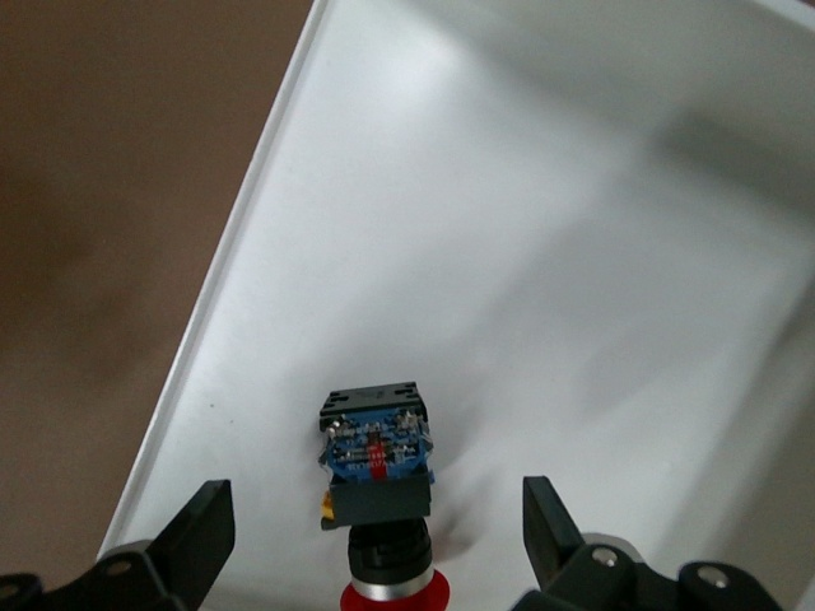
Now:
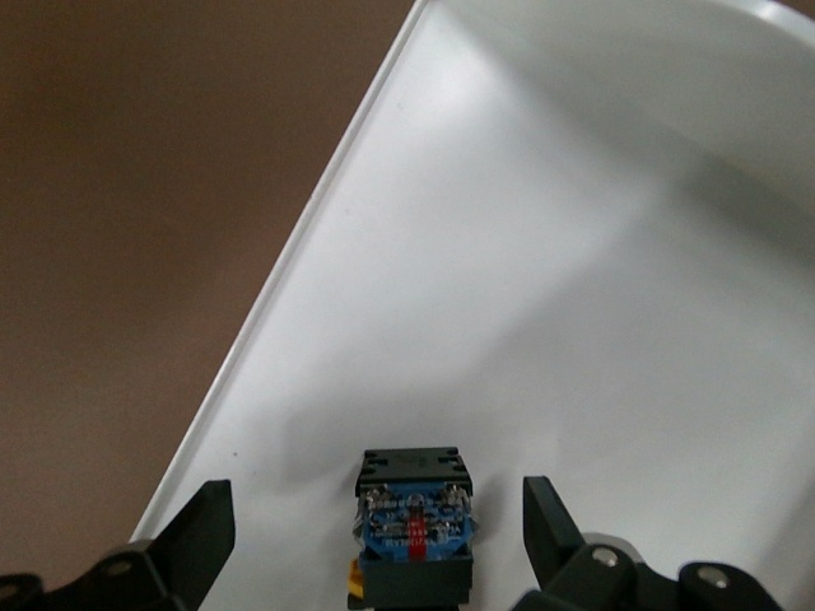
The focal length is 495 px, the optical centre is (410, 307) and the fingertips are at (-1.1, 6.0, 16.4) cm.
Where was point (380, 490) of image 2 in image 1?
[339, 420]
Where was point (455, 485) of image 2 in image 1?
[408, 411]
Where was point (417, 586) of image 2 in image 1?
[381, 503]
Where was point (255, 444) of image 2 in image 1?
[229, 395]
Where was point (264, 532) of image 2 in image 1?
[245, 473]
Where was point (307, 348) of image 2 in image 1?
[267, 301]
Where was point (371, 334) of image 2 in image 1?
[326, 283]
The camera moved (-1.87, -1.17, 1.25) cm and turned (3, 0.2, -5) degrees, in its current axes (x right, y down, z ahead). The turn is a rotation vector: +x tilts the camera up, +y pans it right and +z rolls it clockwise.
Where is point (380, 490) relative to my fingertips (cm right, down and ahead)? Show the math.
Match in image 1: (339, 420)
Lens distortion: small
Without the rotation = (339, 420) rotated by (-3, -0.2, 5) degrees = (325, 441)
Shift in x = 325 - 380 = -55 px
Pixels from centre = 325 - 410 = -85 px
Depth = (focal length * move right - pixels from centre * move ahead) / shift = (495 * (-1.87) - (-85) * 1.25) / (-55) = (-925.65 - (-106.25)) / (-55) = -819.4 / (-55) = 14.9 cm
Right of the camera = (x - centre x) * depth / focal length = (380 - 410) * 14.9 / 495 = -0.9 cm
Down from the camera = (y - centre y) * depth / focal length = (490 - 307) * 14.9 / 495 = 5.5 cm
Offset = (right, down, depth) - fingertips = (-0.9, 5.5, 14.9) - (-1.1, 6.0, 16.4) = (0.2, -0.5, -1.5) cm
Between the fingers? yes
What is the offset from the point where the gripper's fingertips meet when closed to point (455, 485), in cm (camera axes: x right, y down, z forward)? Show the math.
Match in image 1: (408, 411)
Lens distortion: small
Without the rotation = (408, 411) rotated by (-3, -0.2, 5) degrees = (396, 438)
Shift in x = 396 - 455 = -59 px
Pixels from centre = 396 - 410 = -14 px
Depth = (focal length * move right - pixels from centre * move ahead) / shift = (495 * (-1.87) - (-14) * 1.25) / (-59) = (-925.65 - (-17.5)) / (-59) = -908.15 / (-59) = 15.4 cm
Right of the camera = (x - centre x) * depth / focal length = (455 - 410) * 15.4 / 495 = 1.4 cm
Down from the camera = (y - centre y) * depth / focal length = (485 - 307) * 15.4 / 495 = 5.5 cm
Offset = (right, down, depth) - fingertips = (1.4, 5.5, 15.4) - (-1.1, 6.0, 16.4) = (2.5, -0.5, -1.0) cm
Between the fingers? maybe
